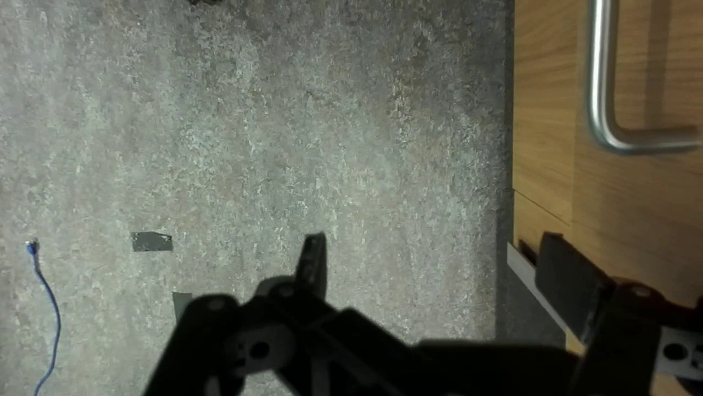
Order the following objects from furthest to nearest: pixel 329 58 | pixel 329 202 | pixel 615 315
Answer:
pixel 329 202 → pixel 329 58 → pixel 615 315

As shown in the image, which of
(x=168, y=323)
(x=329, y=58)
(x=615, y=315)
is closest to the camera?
(x=615, y=315)

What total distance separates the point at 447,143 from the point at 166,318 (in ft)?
2.64

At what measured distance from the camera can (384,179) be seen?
2.950 ft

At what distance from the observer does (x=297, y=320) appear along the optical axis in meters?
0.10

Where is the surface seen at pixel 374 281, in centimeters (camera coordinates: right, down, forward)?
(5.0, 19.6, 95.8)

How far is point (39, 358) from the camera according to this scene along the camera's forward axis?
1.06 meters

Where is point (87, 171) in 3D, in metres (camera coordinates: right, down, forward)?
(-0.615, -0.064, 0.933)

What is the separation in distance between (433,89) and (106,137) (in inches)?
28.91

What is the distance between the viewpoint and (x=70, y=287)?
1.01m

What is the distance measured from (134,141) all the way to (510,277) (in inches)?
36.06

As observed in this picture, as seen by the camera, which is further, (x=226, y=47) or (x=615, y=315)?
(x=226, y=47)

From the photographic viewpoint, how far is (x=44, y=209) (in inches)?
37.84

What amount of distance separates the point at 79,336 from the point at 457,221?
1.00 meters

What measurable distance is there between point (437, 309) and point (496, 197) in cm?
30.3

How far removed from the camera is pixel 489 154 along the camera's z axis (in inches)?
34.43

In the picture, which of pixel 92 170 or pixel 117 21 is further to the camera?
pixel 92 170

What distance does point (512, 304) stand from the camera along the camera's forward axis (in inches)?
37.58

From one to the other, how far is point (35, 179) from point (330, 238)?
70.4 centimetres

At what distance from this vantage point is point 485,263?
933 millimetres

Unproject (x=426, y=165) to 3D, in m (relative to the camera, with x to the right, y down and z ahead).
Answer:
(0.161, -0.074, 0.887)

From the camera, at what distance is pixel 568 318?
0.448ft

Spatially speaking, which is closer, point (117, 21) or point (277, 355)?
point (277, 355)
